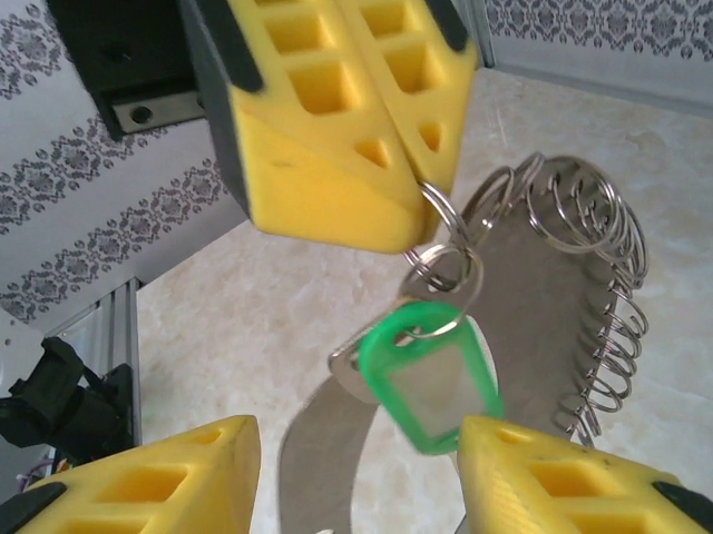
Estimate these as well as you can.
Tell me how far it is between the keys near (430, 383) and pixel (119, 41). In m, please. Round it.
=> Estimated: 0.11 m.
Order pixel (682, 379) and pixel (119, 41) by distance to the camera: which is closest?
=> That's pixel (119, 41).
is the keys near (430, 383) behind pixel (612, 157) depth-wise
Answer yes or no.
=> no
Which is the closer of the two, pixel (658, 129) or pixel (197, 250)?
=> Pixel (658, 129) is closer.
